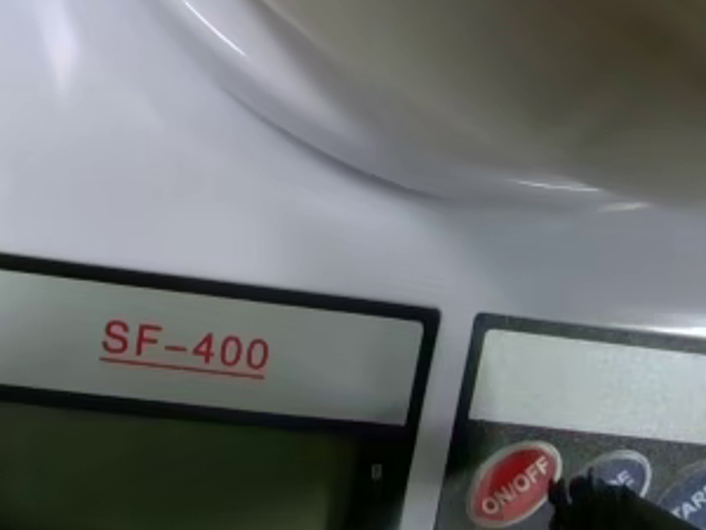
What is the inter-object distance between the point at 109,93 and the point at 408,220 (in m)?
0.043

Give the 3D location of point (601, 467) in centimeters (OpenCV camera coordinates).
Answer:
(3.5, 2.9, 11.9)

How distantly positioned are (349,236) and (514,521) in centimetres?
4.9

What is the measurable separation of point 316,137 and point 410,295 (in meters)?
0.026

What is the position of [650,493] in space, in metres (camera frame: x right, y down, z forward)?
(0.043, 0.034, 0.122)

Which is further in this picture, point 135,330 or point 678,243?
point 678,243

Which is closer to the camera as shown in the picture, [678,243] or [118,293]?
[118,293]

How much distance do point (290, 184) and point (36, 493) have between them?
53 millimetres

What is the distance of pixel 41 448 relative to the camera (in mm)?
96

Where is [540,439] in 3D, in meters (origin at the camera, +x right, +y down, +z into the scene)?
(0.026, 0.025, 0.116)

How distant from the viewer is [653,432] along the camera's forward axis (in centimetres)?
12.1

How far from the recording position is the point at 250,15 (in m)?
0.089

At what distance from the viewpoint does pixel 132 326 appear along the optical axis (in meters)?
0.097

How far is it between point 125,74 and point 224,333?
3.6cm

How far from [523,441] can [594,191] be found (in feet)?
0.120

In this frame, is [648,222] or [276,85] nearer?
[276,85]

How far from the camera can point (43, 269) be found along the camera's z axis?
0.305 feet

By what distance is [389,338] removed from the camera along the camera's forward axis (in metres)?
0.108

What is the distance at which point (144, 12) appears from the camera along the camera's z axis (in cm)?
9.5

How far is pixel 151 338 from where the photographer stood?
0.322 ft

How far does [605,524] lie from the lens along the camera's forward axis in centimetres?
9.9
